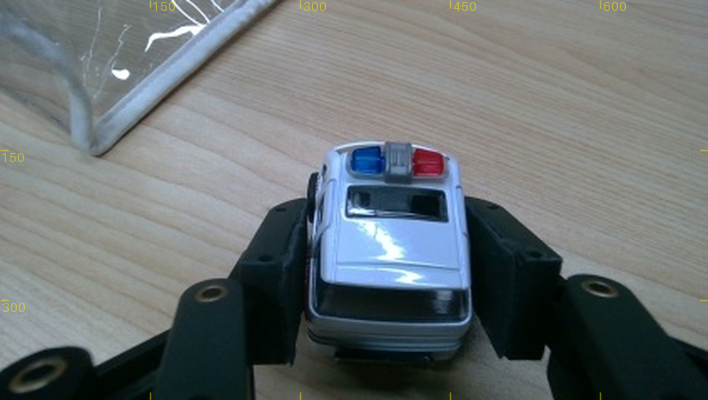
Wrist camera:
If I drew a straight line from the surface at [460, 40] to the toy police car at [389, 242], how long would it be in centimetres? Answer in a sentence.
The distance is about 13.5 centimeters.

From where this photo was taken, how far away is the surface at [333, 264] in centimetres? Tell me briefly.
7.3 centimeters from the camera.

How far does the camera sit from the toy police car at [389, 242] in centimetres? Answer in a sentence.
The camera is 7.5 centimeters from the toy police car at [389, 242].

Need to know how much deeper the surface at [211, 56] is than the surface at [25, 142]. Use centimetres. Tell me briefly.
By about 2.7 centimeters.

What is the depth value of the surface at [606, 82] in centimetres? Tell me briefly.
Roughly 15.7 centimeters.

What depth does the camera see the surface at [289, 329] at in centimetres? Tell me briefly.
Around 7.0 centimeters.

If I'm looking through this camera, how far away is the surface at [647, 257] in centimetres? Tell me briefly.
Somewhere near 11.4 centimeters.

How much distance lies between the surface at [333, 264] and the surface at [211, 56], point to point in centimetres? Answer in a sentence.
That's roughly 13.6 centimeters.

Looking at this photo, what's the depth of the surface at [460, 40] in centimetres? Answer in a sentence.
The surface at [460, 40] sits about 17.2 centimeters away.

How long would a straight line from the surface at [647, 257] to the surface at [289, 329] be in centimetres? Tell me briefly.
Somewhere around 11.4 centimeters.

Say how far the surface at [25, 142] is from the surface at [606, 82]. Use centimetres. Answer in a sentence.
I get 23.9 centimeters.

